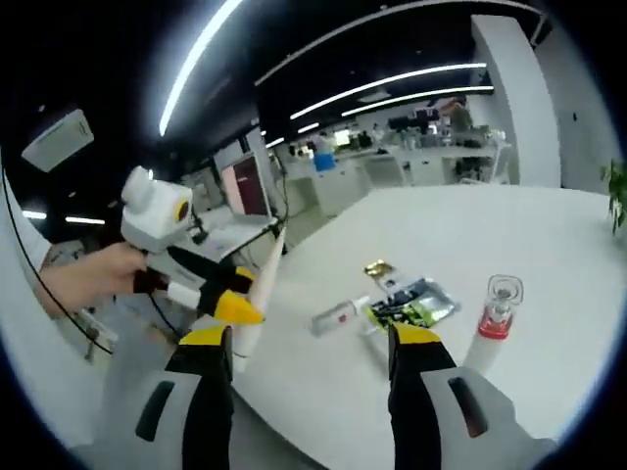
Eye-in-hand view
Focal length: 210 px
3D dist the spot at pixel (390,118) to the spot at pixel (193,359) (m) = 6.14
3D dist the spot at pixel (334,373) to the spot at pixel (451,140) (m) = 4.27
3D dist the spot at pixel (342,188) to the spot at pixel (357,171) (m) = 0.36
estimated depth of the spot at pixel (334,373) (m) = 0.27
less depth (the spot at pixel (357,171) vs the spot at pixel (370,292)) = spot at pixel (370,292)
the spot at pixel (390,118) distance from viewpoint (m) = 4.74
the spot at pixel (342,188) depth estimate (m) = 2.76
